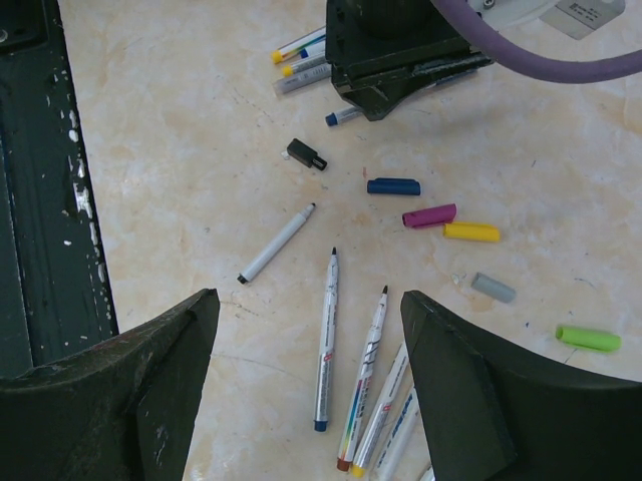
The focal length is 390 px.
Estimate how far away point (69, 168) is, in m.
0.331
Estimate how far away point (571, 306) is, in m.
0.301
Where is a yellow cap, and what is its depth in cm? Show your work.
Pixel: (483, 232)
Endpoints: (443, 228), (499, 234)
Size in the image = √((499 − 443)² + (234 − 228)²) = 56 px
Actual size ≈ 4.3 cm
Distance = focal length × actual size / size in the image = 390 × 4.3 / 56 = 29.9 cm
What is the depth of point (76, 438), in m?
0.062
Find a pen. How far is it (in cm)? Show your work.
Pixel: (326, 346)
Endpoints: (320, 431), (334, 247)
Size in the image = √((334 − 320)² + (431 − 247)²) = 185 px
Actual size ≈ 13.5 cm
Distance = focal length × actual size / size in the image = 390 × 13.5 / 185 = 28.5 cm
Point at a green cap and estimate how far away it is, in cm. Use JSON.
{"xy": [580, 338], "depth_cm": 28.8}
